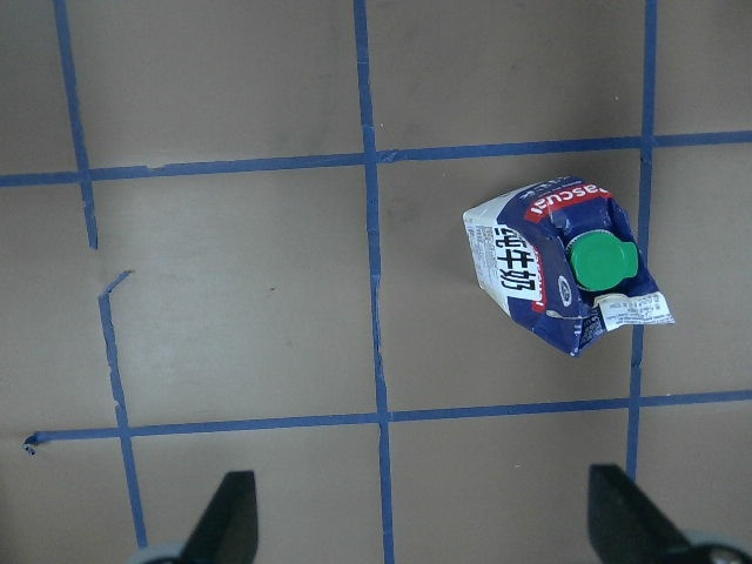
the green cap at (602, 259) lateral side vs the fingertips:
Right
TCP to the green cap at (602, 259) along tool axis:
0.136 m
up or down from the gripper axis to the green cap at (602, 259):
Up
